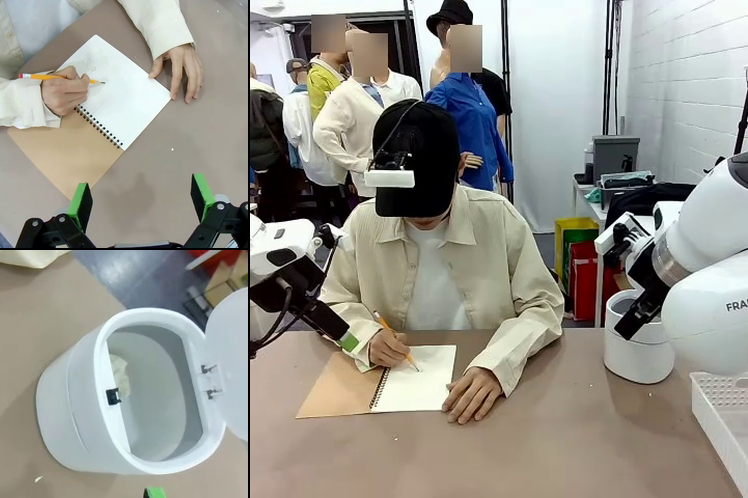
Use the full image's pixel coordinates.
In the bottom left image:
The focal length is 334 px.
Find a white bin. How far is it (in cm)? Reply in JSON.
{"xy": [140, 396], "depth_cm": 36.8}
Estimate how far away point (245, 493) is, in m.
0.48
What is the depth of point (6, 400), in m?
0.34
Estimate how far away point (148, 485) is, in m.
0.40
